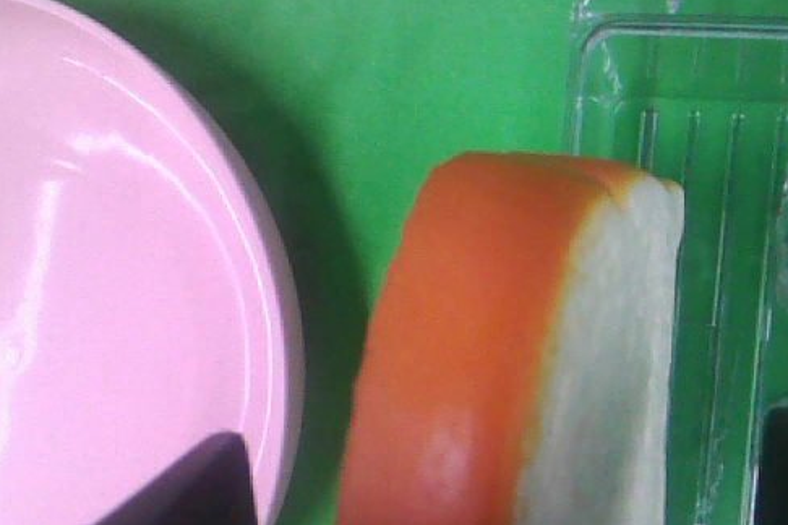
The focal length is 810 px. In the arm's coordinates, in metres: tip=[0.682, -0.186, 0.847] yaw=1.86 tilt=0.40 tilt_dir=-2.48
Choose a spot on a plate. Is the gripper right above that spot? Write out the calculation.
Plate: at (137, 315)
Spot straight below the gripper: (493, 479)
Gap right in the image ≈ -0.110 m
Gap up in the image ≈ 0.019 m
Image right, in the arm's axes = (cos(yaw), sin(yaw)) = (cos(1.86), sin(1.86)) = (-0.285, 0.958)
Image up, in the arm's axes = (-sin(yaw), cos(yaw)) = (-0.958, -0.285)
Move = gap right * image right + gap up * image up = -0.110 * (-0.285, 0.958) + 0.019 * (-0.958, -0.285) = (0.013, -0.111) m
Goal = tip + move = (0.682, -0.186) + (0.013, -0.111) = (0.695, -0.297) m
Distance to move = sqrt(0.013^2 + (-0.111)^2) = 0.112 m
Lined up (within 0.02 m)? 0.112 >= 0.02, so no
